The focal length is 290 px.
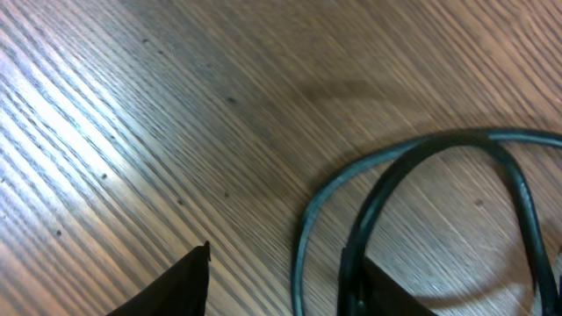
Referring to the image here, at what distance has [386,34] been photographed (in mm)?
113

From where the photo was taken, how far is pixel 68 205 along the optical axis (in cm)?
12.8

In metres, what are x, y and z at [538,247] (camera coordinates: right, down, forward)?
(0.110, 0.038, 0.119)

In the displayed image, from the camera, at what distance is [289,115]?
0.388ft

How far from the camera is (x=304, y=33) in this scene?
114 millimetres

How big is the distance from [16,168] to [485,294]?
0.217 meters

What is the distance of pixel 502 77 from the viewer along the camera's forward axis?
11.3 cm

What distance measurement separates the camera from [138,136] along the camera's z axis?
0.122 m

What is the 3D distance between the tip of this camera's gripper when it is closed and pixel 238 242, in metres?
0.037

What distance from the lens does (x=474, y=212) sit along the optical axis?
0.397 feet

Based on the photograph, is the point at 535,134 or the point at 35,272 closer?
the point at 535,134

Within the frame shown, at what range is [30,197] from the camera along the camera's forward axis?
0.418 feet

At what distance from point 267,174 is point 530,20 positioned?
0.394ft

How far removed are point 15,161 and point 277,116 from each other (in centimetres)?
11.9

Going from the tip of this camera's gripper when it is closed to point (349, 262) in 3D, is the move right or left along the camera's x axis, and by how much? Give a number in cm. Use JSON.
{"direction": "right", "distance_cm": 2.2}

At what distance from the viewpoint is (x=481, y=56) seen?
11.2cm

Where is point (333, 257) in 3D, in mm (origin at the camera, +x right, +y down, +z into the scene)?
(24, 44, 126)

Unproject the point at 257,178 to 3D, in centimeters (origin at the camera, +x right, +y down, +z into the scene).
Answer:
(-0.9, 0.9, 12.2)

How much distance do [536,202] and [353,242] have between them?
0.079 m

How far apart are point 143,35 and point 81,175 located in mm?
67

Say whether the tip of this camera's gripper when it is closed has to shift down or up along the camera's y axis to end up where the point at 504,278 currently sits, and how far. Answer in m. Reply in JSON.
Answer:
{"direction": "down", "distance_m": 0.019}

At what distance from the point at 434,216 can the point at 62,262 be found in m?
0.170

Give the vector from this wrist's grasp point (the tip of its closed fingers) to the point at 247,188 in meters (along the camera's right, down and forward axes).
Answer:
(-0.013, -0.022, 0.028)
